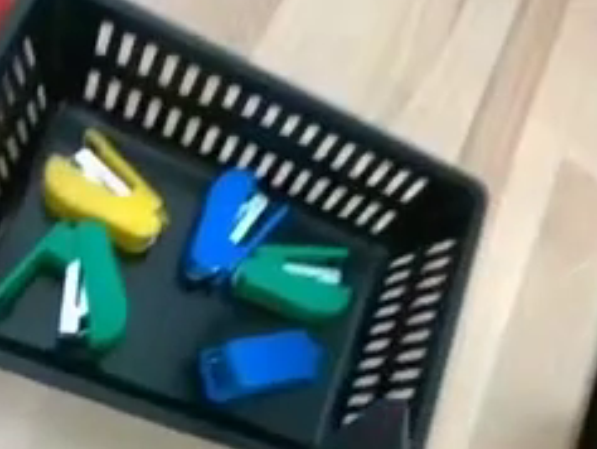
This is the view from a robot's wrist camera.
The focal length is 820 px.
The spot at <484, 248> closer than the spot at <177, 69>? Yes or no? No
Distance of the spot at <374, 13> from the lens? 0.358 m
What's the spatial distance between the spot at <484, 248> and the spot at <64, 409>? 0.175 m
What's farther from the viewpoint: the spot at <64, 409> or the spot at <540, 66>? The spot at <540, 66>
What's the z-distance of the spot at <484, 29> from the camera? 0.377 m
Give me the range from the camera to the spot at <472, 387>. 0.317 m
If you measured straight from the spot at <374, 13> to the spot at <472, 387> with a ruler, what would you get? 0.164 m
